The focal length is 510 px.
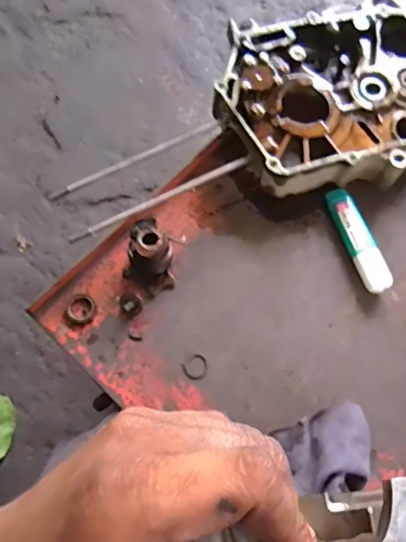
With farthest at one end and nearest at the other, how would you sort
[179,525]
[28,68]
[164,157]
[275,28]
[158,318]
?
1. [28,68]
2. [164,157]
3. [275,28]
4. [158,318]
5. [179,525]

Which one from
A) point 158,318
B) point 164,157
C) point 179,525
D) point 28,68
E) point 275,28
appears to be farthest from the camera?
point 28,68

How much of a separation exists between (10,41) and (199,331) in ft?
2.027

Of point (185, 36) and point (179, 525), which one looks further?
point (185, 36)

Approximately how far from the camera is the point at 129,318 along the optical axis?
0.459 m

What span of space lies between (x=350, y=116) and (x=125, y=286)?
0.891ft

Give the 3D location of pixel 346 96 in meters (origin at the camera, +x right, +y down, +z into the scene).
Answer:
(0.142, -0.172, 0.496)

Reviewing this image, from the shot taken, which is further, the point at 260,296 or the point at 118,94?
the point at 118,94

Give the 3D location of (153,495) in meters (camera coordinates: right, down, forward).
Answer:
(-0.014, 0.066, 0.154)

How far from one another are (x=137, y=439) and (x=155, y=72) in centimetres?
69.5

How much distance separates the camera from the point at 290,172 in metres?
0.455

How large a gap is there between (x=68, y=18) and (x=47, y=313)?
57.8 centimetres

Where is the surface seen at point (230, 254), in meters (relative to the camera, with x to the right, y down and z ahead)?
(0.026, -0.015, 0.480)

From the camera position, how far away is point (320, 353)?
1.443 feet

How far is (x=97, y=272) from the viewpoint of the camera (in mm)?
476

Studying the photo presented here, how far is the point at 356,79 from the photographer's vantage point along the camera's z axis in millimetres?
495

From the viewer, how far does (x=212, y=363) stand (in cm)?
44.5

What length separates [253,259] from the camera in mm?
477

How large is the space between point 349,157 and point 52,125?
1.511ft

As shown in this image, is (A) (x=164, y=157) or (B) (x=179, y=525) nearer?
(B) (x=179, y=525)

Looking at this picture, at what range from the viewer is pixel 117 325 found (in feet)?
1.503

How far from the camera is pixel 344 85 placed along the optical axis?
494 mm

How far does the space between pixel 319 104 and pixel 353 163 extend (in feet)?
0.234
